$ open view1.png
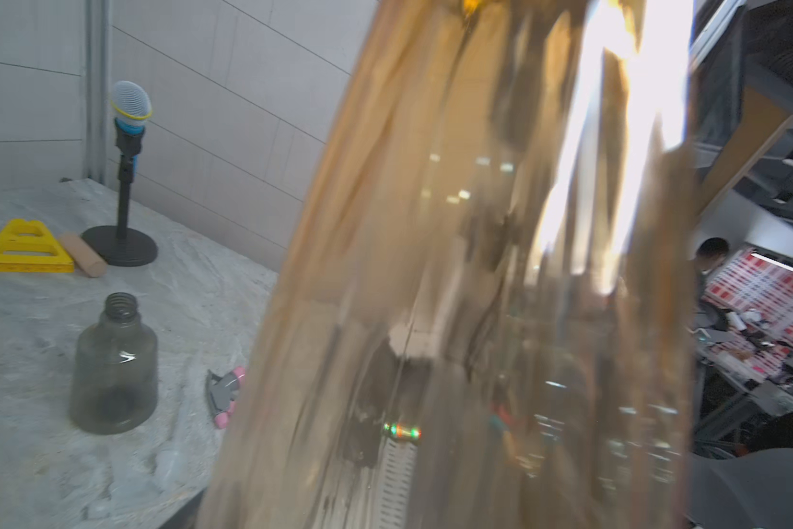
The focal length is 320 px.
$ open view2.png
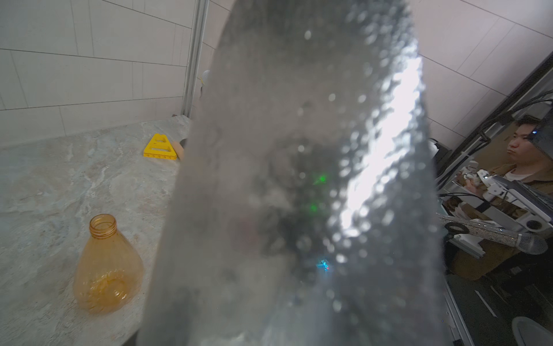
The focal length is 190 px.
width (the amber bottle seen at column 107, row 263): 4.3 inches
